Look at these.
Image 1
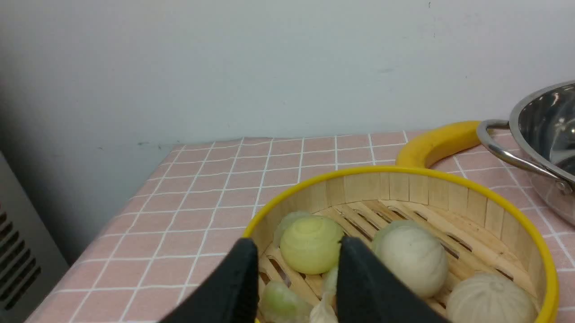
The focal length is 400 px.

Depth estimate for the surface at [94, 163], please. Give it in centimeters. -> Around 69.5 centimetres
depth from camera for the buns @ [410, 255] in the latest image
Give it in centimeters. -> Around 28.4 centimetres
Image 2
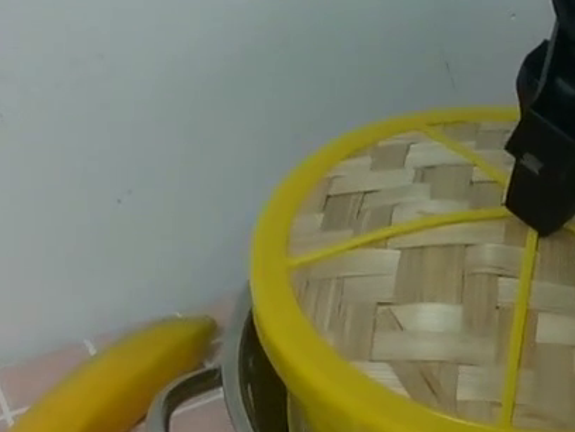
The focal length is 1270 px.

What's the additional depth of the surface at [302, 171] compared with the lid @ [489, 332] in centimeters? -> Around 7.6 centimetres
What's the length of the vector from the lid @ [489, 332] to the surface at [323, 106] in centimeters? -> Around 21.1 centimetres
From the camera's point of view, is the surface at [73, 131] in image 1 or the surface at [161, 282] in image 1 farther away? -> The surface at [73, 131] in image 1
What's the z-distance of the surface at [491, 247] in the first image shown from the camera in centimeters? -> Around 34.2 centimetres
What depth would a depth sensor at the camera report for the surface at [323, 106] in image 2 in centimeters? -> Around 63.0 centimetres
